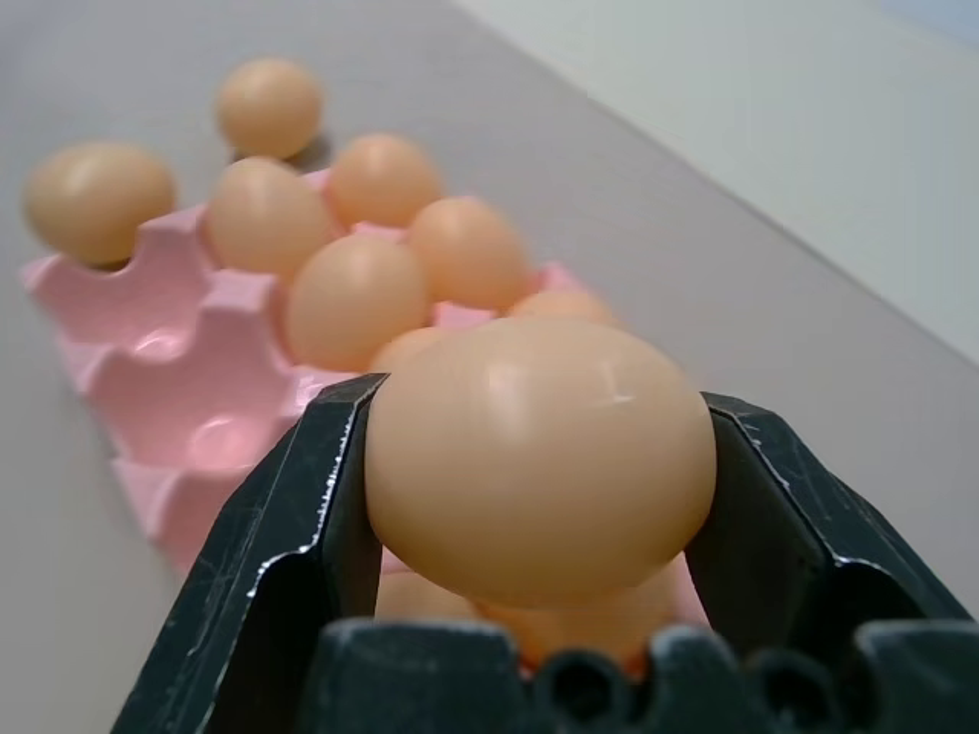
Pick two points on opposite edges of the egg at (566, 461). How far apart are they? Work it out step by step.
True size ≈ 4.4 cm
Edges: (366, 461), (715, 461)
Size in the image = 715 - 366 = 349 px
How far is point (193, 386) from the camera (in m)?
0.17
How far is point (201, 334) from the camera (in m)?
0.17
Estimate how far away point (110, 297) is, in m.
0.20
